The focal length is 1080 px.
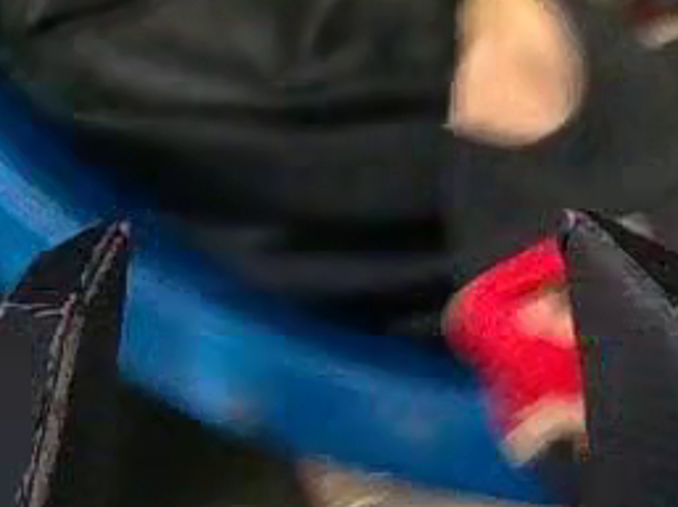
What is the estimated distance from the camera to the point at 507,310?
0.15 metres

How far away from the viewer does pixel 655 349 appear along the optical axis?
0.09 meters

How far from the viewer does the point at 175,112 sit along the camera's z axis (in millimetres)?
179

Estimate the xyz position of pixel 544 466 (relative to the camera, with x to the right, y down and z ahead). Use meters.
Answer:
(0.025, 0.026, 0.143)

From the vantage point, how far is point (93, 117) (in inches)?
7.23

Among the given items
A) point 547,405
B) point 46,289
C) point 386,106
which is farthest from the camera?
point 386,106

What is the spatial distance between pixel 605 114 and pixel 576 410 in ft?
0.13

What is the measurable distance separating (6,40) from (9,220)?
1.54 inches

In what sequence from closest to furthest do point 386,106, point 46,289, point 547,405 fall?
1. point 46,289
2. point 547,405
3. point 386,106

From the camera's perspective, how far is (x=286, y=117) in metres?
0.18

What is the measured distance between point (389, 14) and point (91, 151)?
0.187ft

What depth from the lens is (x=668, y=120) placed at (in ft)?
0.48

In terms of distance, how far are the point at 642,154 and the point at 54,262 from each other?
0.08m

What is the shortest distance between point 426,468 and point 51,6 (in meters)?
0.10

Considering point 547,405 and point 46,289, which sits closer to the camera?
point 46,289

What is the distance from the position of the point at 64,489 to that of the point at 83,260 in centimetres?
2.7

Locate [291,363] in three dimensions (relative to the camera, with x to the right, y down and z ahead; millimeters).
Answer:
(-7, 15, 157)

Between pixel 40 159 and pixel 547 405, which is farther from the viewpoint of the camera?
pixel 40 159

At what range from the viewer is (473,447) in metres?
0.15

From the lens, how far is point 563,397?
14.1 centimetres

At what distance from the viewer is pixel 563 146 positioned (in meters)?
0.15

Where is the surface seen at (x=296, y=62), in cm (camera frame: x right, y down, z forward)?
(-0.7, -3.1, 17.5)
